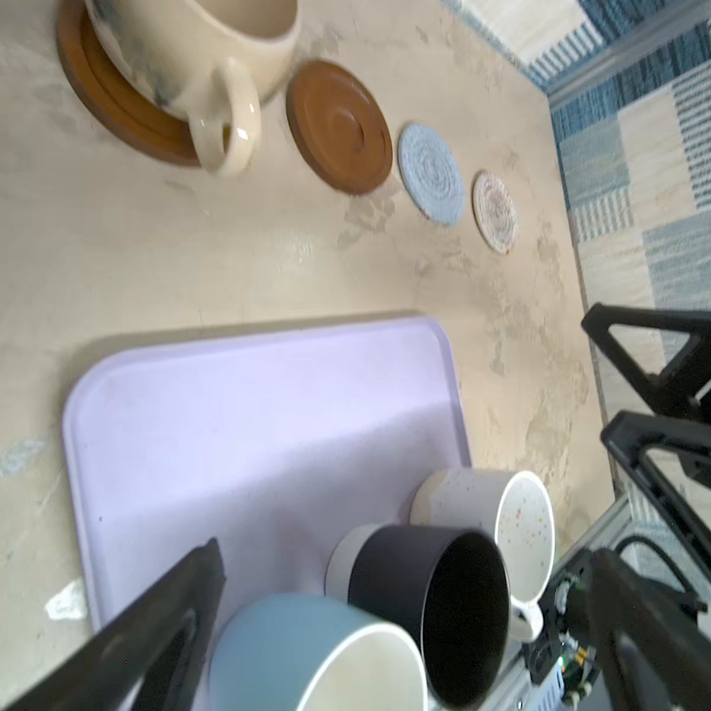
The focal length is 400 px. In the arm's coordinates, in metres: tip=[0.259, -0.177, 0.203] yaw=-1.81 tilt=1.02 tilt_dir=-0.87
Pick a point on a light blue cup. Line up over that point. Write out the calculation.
Light blue cup: at (305, 655)
Where the gripper would land: (167, 516)
Gap right in the picture ≈ 0.043 m
Gap up in the picture ≈ -0.052 m
Picture right, in the arm's axes = (cos(yaw), sin(yaw)) = (cos(-1.81), sin(-1.81)) = (-0.237, -0.972)
Picture up, in the arm's axes = (-sin(yaw), cos(yaw)) = (0.972, -0.237)
Move = gap right · picture right + gap up · picture up = 0.043 · (-0.237, -0.972) + (-0.052) · (0.972, -0.237) = (-0.061, -0.029) m
New position = tip + move = (0.259, -0.177) + (-0.061, -0.029) = (0.198, -0.206) m
Distance to move = √((-0.061)² + (-0.029)²) = 0.068 m
Lined up already (within 0.02 m)? 0.068 ≥ 0.02, so no
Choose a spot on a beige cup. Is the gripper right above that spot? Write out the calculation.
Beige cup: at (202, 55)
Where the gripper would land: (167, 516)
Gap right in the picture ≈ -0.039 m (measured parallel to the ground, though from here the point appears right of the landing spot)
Gap up in the picture ≈ 0.203 m
Picture right, in the arm's axes = (cos(yaw), sin(yaw)) = (cos(-1.81), sin(-1.81)) = (-0.237, -0.972)
Picture up, in the arm's axes = (-sin(yaw), cos(yaw)) = (0.972, -0.237)
Move = gap right · picture right + gap up · picture up = -0.039 · (-0.237, -0.972) + 0.203 · (0.972, -0.237) = (0.207, -0.010) m
New position = tip + move = (0.259, -0.177) + (0.207, -0.010) = (0.466, -0.187) m
Distance to move = √(0.207² + (-0.010)²) = 0.207 m
Lined up (within 0.02 m)? 0.207 ≥ 0.02, so no
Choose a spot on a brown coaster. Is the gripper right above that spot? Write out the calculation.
Brown coaster: at (337, 122)
Where the gripper would land: (167, 516)
Gap right in the picture ≈ 0.086 m
Gap up in the picture ≈ 0.301 m
Picture right, in the arm's axes = (cos(yaw), sin(yaw)) = (cos(-1.81), sin(-1.81)) = (-0.237, -0.972)
Picture up, in the arm's axes = (-sin(yaw), cos(yaw)) = (0.972, -0.237)
Move = gap right · picture right + gap up · picture up = 0.086 · (-0.237, -0.972) + 0.301 · (0.972, -0.237) = (0.272, -0.155) m
New position = tip + move = (0.259, -0.177) + (0.272, -0.155) = (0.531, -0.332) m
Distance to move = √(0.272² + (-0.155)²) = 0.313 m
Lined up (within 0.02 m)? 0.313 ≥ 0.02, so no
